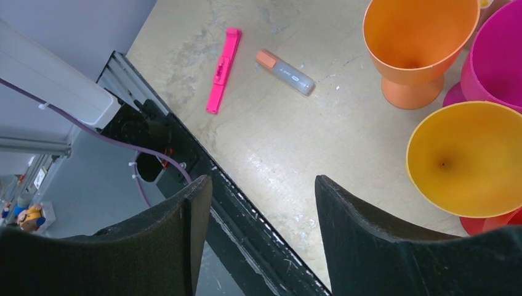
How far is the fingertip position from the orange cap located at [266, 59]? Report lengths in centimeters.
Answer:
34 centimeters
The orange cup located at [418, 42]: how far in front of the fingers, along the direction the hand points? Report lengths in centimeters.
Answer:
18 centimeters
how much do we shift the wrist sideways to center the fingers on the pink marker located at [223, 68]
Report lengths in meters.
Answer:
left 0.08 meters
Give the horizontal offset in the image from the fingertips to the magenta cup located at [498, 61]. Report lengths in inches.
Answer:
right 8 inches
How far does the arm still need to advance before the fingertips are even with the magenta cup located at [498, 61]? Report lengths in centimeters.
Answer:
13 centimeters
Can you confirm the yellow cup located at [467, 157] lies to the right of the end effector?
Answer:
yes
